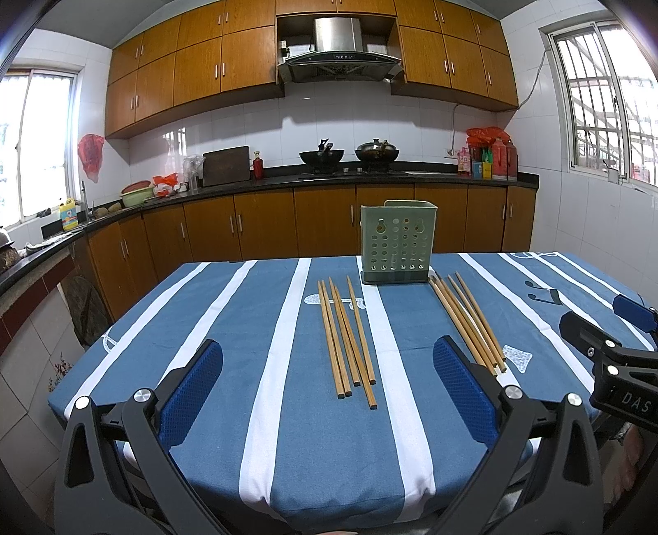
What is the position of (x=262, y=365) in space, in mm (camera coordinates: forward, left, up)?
(280, 78, -117)

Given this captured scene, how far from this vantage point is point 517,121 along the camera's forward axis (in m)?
1.50

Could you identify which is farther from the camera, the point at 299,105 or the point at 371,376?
the point at 299,105

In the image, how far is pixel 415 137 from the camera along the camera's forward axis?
1.89 m

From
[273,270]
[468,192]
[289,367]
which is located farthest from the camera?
[468,192]

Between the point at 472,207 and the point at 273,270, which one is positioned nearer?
the point at 273,270

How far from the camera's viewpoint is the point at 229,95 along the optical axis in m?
1.46

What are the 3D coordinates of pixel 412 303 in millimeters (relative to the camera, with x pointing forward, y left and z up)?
(397, -138, -59)

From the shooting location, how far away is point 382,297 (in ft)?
1.38

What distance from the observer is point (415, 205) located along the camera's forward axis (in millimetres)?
450

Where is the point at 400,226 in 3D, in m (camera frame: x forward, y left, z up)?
(0.420, -0.125, 0.069)

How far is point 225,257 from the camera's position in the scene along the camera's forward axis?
64.02 inches

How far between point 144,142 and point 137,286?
4.788 ft

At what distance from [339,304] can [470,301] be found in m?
0.23

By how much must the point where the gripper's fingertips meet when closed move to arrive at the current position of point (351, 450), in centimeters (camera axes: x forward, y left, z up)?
(4.4, -2.0, -12.1)

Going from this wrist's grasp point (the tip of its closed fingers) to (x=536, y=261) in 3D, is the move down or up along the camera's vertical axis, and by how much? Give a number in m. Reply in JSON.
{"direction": "up", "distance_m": 0.049}

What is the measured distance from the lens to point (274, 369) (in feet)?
0.89

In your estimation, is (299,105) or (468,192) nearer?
(468,192)

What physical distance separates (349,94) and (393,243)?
190.8 cm

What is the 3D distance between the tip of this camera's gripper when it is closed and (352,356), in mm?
175

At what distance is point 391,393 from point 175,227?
175.3 centimetres

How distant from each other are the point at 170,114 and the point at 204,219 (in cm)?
105.2

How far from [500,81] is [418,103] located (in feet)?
2.75

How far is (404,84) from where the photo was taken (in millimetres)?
1492

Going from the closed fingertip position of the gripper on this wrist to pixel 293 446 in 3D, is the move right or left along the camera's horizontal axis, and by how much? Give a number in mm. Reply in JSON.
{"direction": "left", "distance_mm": 30}

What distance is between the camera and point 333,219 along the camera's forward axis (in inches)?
61.77

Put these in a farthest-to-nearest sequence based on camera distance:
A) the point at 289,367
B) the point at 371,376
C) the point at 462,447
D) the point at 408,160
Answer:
1. the point at 408,160
2. the point at 289,367
3. the point at 371,376
4. the point at 462,447
